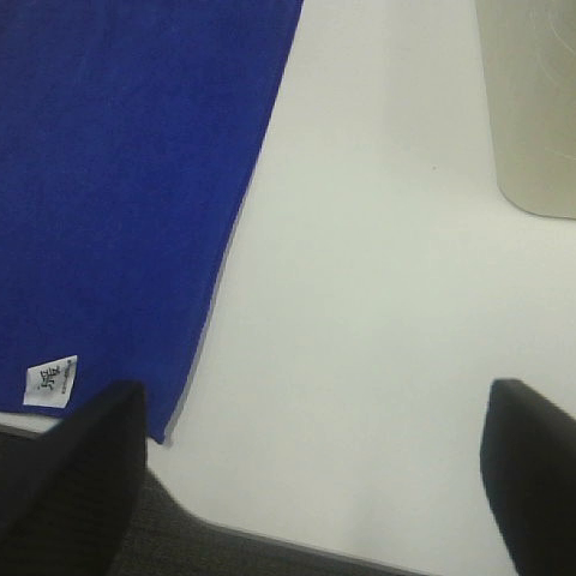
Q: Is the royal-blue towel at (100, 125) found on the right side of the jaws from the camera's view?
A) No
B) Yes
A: A) No
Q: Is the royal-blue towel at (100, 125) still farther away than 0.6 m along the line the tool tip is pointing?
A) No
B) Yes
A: A) No
